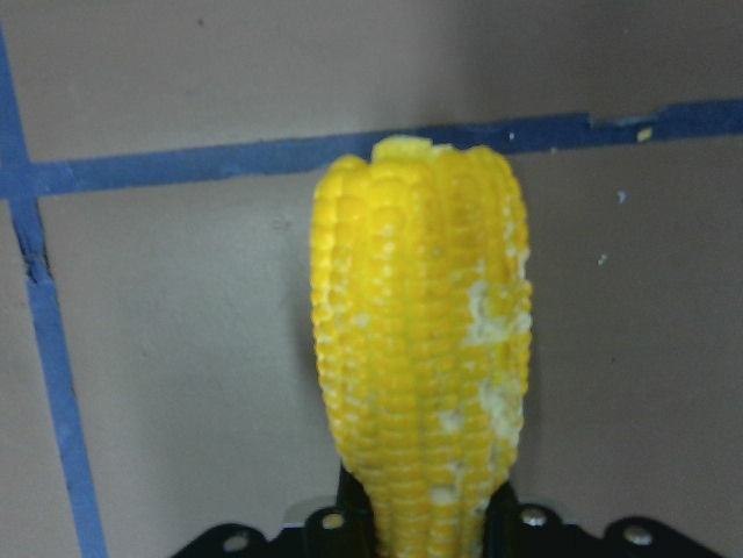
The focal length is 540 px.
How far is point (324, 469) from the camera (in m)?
0.184
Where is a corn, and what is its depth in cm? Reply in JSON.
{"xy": [422, 291], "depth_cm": 10.8}
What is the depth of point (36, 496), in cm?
19.1
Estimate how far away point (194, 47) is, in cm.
15.9
